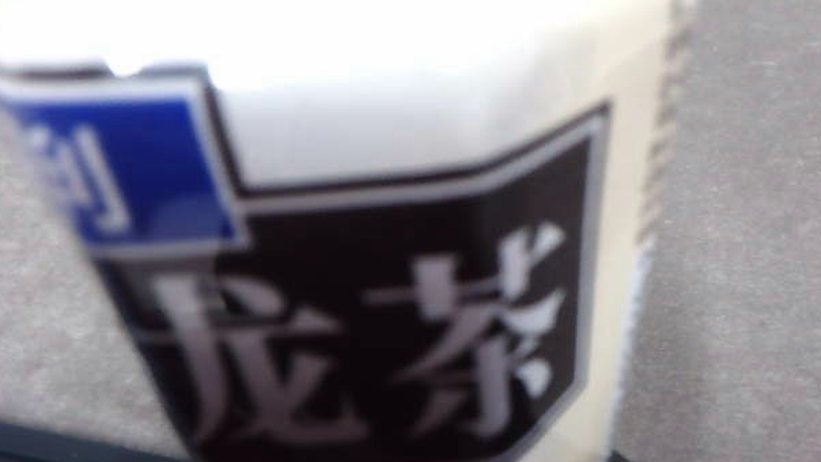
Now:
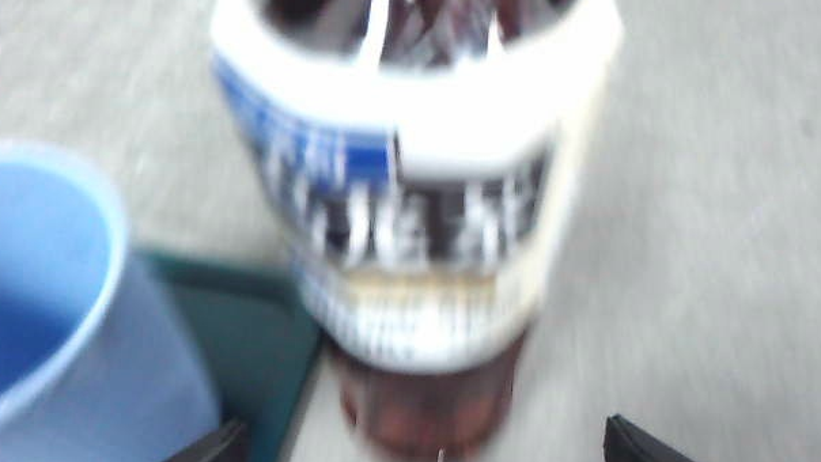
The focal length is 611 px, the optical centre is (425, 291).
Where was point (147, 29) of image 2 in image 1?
hidden
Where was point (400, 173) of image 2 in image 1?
moved
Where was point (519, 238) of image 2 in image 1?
moved
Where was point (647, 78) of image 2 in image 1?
[696, 239]
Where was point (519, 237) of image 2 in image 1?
moved
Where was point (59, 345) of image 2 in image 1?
out of view
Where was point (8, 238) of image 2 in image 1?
out of view
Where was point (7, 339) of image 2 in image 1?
out of view
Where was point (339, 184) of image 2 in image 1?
moved
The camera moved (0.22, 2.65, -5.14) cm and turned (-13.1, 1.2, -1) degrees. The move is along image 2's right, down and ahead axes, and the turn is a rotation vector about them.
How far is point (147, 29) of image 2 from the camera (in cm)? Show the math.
Same point in image 1: hidden, so can't triangulate
Depth ~ 34.9 cm
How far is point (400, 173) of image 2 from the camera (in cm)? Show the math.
Same point in image 1: it moved, so can't triangulate
Depth ~ 8.4 cm
